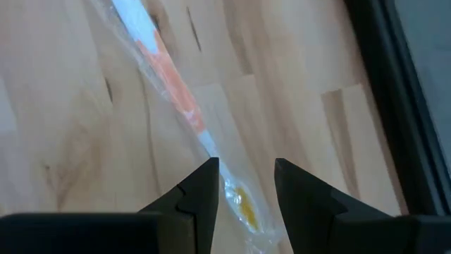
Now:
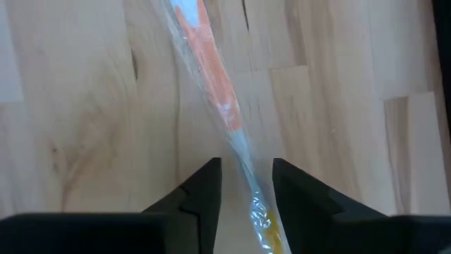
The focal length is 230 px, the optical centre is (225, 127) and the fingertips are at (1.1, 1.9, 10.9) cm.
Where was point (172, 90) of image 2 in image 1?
[142, 105]
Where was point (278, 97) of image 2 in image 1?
[233, 101]
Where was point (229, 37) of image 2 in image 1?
[185, 59]
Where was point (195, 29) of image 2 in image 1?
[156, 55]
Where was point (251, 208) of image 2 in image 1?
[225, 190]
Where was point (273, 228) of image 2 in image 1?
[245, 203]
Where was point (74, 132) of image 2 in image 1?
[62, 151]
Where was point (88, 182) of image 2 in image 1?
[79, 191]
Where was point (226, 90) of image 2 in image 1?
[189, 100]
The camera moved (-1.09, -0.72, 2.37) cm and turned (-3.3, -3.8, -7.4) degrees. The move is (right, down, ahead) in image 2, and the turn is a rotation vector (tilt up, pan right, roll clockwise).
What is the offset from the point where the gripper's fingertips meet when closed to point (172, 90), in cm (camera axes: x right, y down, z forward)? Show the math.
In image 1: (142, 105)
Lens distortion: small
Without the rotation = (142, 105) rotated by (3.3, 3.8, 7.4) degrees = (163, 83)
Disparity in x = 163 - 172 = -9 px, too small to triangulate
Estimated depth ≈ 10.5 cm
Right of the camera = (x - centre x) · depth / focal length = (172 - 225) · 10.5 / 230 = -2.4 cm
Down from the camera = (y - centre y) · depth / focal length = (90 - 127) · 10.5 / 230 = -1.7 cm
Offset = (right, down, depth) - fingertips = (-2.4, -1.7, 10.5) - (1.1, 1.9, 10.9) = (-3.5, -3.6, -0.4) cm
Would the fingertips close on that exact spot? no
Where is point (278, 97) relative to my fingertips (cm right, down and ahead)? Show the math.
In image 1: (233, 101)
Lens distortion: small
Without the rotation = (233, 101) rotated by (3.3, 3.8, 7.4) degrees = (253, 90)
Disparity in x = 253 - 278 = -25 px
Pixels from centre = 253 - 225 = 28 px
Depth = (focal length · move right - pixels from centre · move ahead) / disparity = (230 · (-1.09) - 28 · 2.37) / (-25) = (-250.7 - 66.36) / (-25) = -317.06 / (-25) = 12.7 cm
Right of the camera = (x - centre x) · depth / focal length = (278 - 225) · 12.7 / 230 = 2.9 cm
Down from the camera = (y - centre y) · depth / focal length = (97 - 127) · 12.7 / 230 = -1.7 cm
Offset = (right, down, depth) - fingertips = (2.9, -1.7, 12.7) - (1.1, 1.9, 10.9) = (1.8, -3.6, 1.8) cm
Would the fingertips close on that exact spot? no
